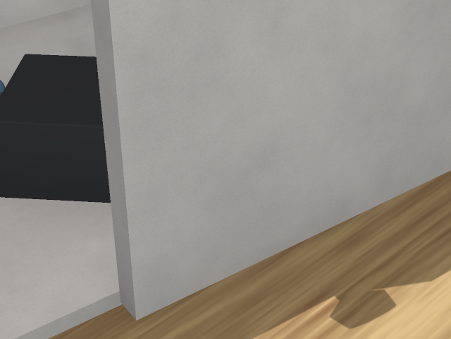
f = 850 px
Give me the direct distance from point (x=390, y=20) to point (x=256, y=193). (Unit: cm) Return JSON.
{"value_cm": 9.6}
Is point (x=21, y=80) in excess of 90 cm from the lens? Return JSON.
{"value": false}
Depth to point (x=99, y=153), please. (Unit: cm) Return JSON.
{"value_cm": 41.4}
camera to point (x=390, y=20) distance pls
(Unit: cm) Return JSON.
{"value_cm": 37.5}
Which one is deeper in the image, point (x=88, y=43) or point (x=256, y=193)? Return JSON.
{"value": "point (x=88, y=43)"}
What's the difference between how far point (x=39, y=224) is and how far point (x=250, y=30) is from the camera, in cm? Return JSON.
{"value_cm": 8.8}
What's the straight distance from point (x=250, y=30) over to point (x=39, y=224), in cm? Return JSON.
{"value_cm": 15.7}
